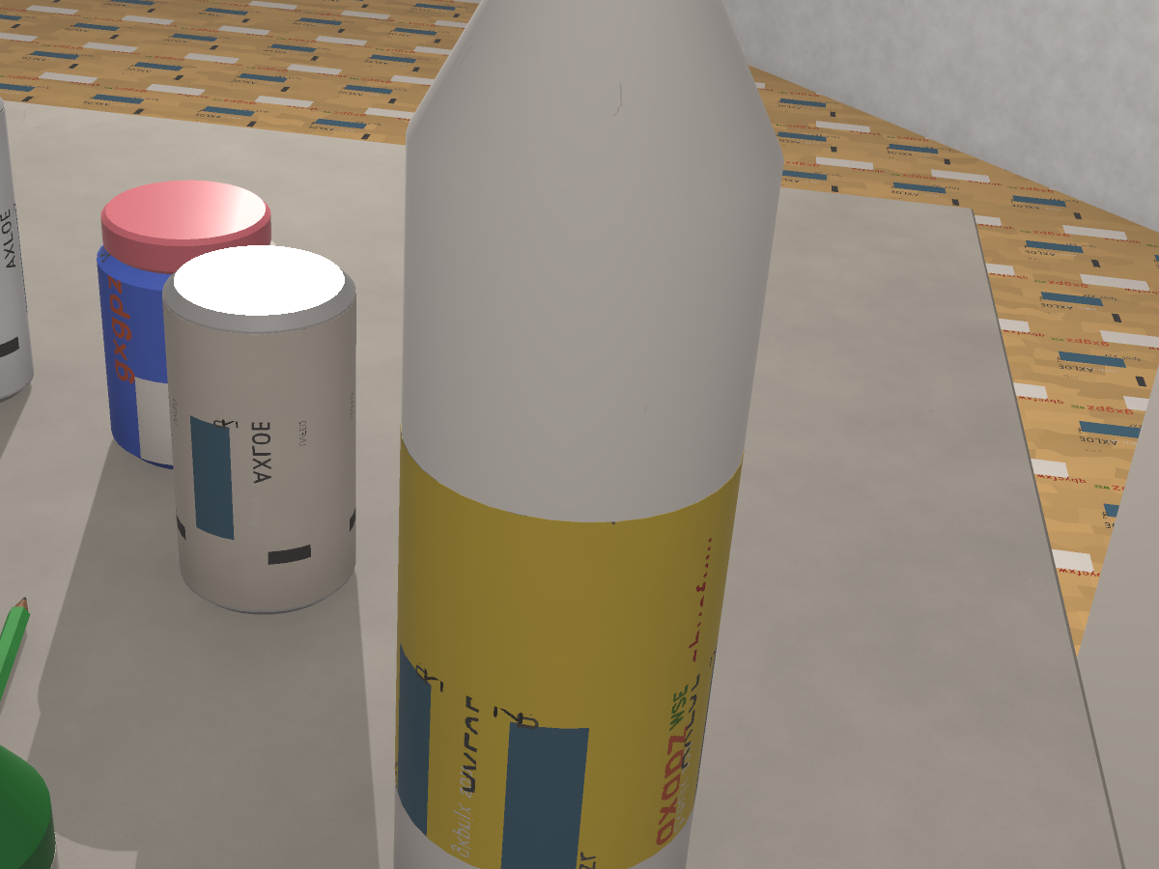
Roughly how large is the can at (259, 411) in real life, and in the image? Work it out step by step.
Actual span ≈ 13.3 cm
Opposite edges: (259, 245), (259, 614)
Span in pixels = 614 - 245 = 369 px
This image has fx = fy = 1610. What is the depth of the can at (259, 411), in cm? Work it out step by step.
Distance = focal length · actual span / span in pixels = 1610 · 13.3 / 369 = 58.0 cm
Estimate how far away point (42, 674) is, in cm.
55.4
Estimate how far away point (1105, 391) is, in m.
2.867
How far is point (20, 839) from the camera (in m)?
0.369
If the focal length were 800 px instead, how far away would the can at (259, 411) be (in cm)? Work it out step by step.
Distance = focal length · actual span / span in pixels = 800 · 13.3 / 369 = 28.8 cm
